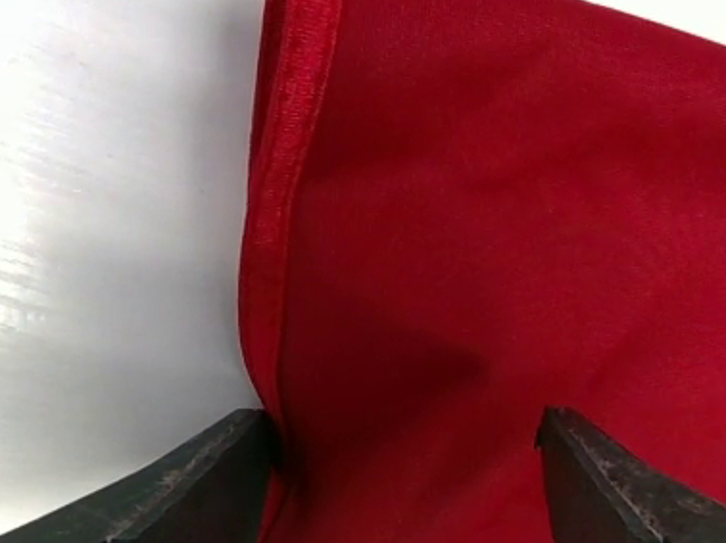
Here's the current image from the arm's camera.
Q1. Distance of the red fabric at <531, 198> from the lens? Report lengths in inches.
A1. approx. 5.7 inches

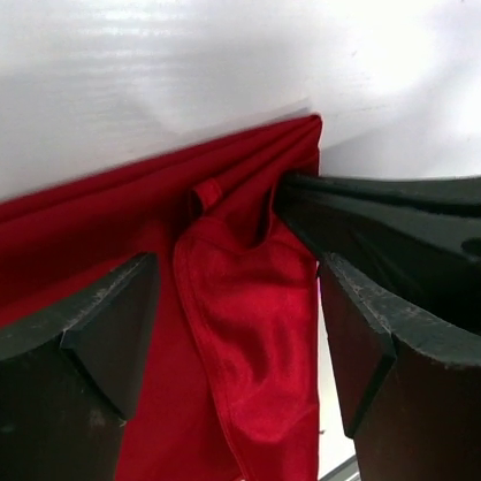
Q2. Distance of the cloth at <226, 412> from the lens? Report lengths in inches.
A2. approx. 8.7 inches

